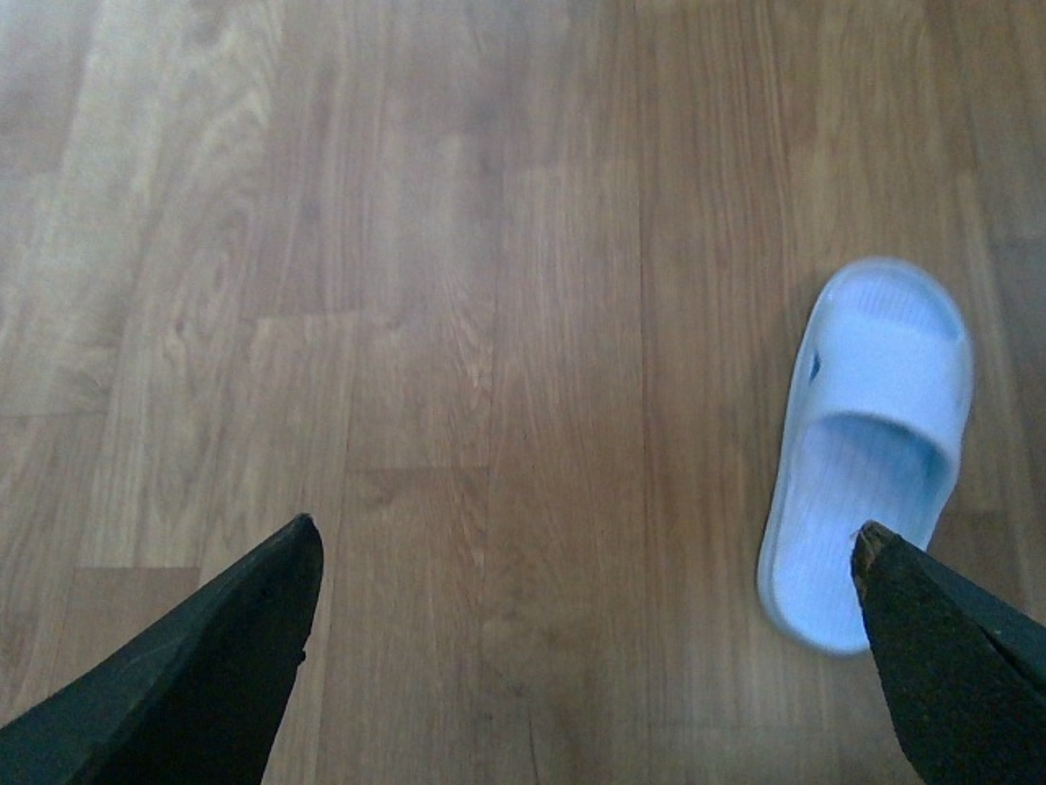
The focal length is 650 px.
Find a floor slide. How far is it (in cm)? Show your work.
Location: (875, 442)
Opposite edges: (833, 653), (905, 262)
Size in pixels = sqrt((905 - 833)^2 + (653 - 262)^2) = 398 px
True size ≈ 25.2 cm
Distance = focal length * true size / size in pixels = 650 * 25.2 / 398 = 41.2 cm
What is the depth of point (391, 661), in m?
0.433
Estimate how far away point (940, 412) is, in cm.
36.7
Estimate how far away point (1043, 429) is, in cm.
39.2
